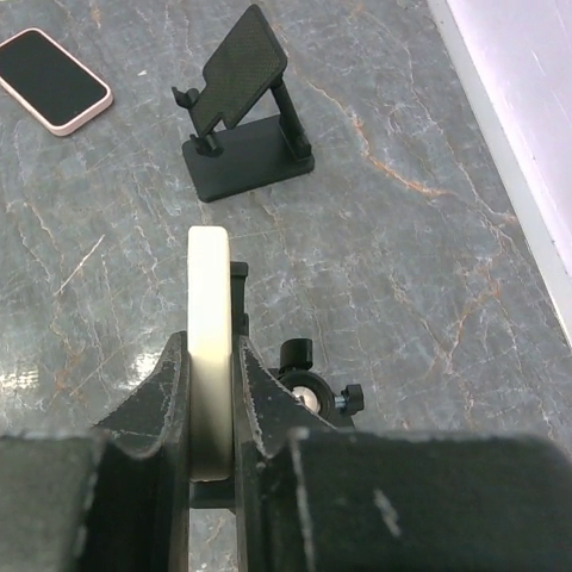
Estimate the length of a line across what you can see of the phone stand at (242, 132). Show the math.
True size ≈ 12.2 cm
Endpoints: (218, 47), (258, 187)
Apparent size = √((258 - 218)² + (187 - 47)²) = 146 px
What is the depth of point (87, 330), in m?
0.39
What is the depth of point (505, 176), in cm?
42.7
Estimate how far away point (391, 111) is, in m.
0.46
